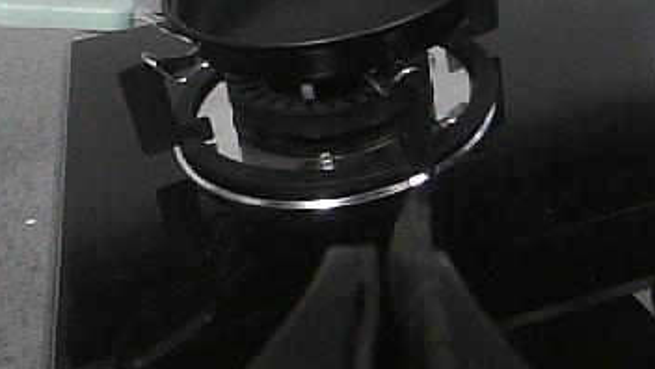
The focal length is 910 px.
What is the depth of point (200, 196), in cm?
45.7
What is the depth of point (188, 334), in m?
0.377
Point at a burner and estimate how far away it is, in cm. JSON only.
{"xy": [309, 148], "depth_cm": 45.1}
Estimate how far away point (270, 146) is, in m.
0.457
